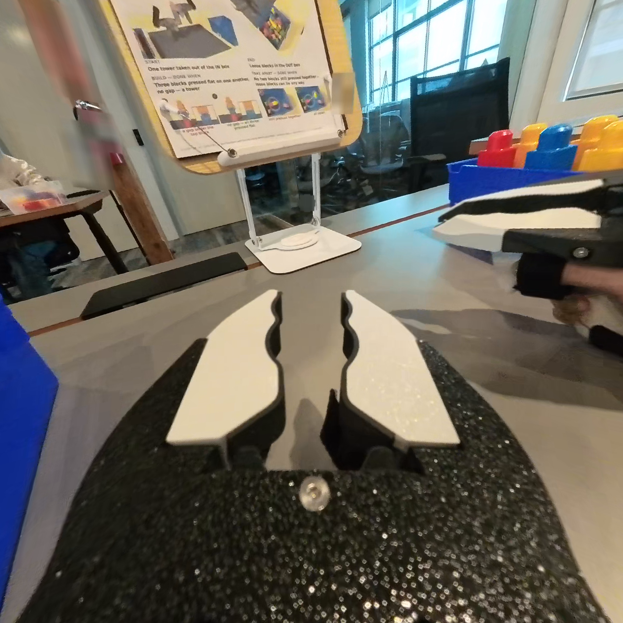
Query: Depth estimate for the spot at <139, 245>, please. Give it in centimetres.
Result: roughly 239.2cm
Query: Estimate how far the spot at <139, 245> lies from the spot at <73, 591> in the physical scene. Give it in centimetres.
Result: roughly 288.1cm
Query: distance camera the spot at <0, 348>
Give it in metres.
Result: roughly 0.194m
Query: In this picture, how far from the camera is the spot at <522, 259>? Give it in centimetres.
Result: roughly 16.5cm
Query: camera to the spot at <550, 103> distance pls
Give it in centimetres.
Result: roughly 305.2cm
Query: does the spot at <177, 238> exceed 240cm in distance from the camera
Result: yes
